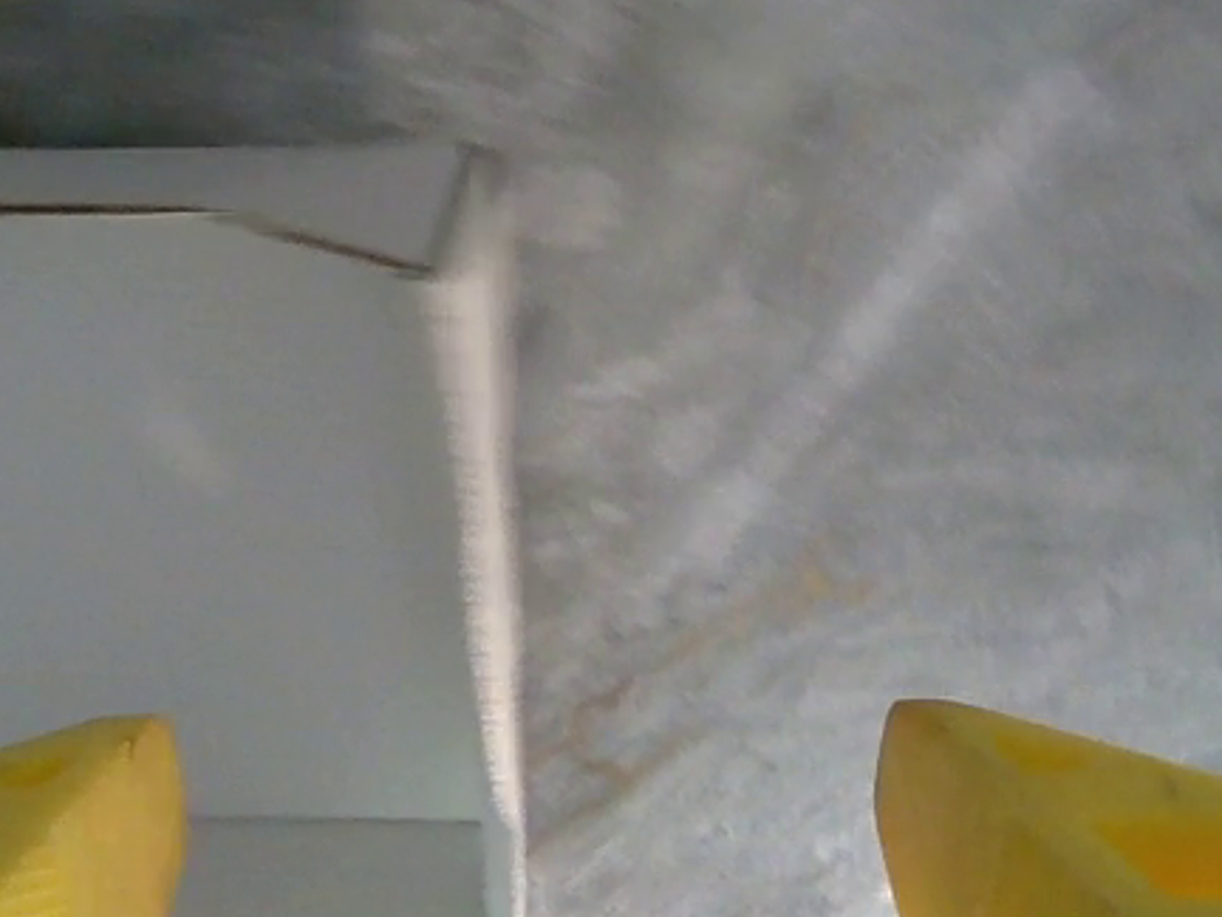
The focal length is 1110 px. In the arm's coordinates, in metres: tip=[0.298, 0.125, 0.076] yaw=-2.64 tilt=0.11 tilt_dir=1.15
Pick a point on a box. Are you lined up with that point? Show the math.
Box: pixel (9, 445)
Where the gripper would land: (564, 381)
Gap right in the picture: about -0.079 m
Gap up in the picture: about -0.010 m
Picture right, in the arm's axes = (cos(yaw), sin(yaw)) = (cos(-2.64), sin(-2.64)) = (-0.877, -0.481)
Picture up, in the arm's axes = (-sin(yaw), cos(yaw)) = (0.481, -0.877)
Move = gap right * picture right + gap up * picture up = -0.079 * (-0.877, -0.481) + (-0.010) * (0.481, -0.877) = (0.064, 0.047) m
New position = tip + move = (0.298, 0.125) + (0.064, 0.047) = (0.362, 0.172) m
Distance to move = sqrt(0.064^2 + 0.047^2) = 0.079 m
Lined up (within 0.02 m)? 0.079 >= 0.02, so no
